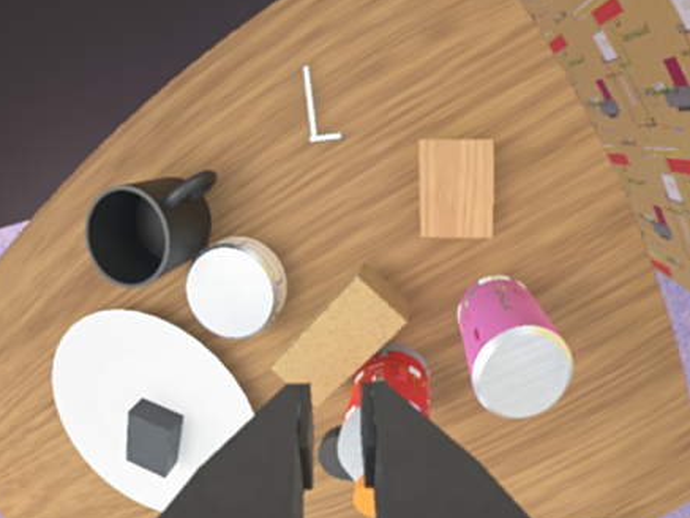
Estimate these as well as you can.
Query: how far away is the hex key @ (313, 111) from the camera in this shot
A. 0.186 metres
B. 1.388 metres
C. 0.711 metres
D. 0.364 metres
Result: D
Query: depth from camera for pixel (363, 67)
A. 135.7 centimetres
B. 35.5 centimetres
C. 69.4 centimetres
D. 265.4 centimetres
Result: B
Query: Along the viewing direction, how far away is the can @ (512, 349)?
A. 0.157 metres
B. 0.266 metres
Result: B
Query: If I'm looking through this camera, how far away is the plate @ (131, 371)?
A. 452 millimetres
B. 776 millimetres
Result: A
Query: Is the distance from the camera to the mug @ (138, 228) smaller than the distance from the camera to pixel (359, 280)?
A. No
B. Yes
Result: A
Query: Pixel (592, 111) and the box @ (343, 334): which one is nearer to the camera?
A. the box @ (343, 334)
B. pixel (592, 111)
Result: A
